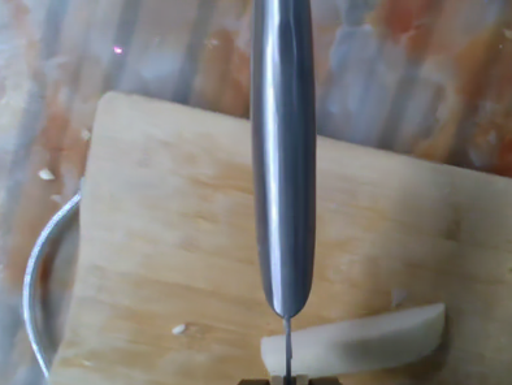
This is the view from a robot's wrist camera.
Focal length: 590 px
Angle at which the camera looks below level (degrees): 82
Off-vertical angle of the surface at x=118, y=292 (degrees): 89
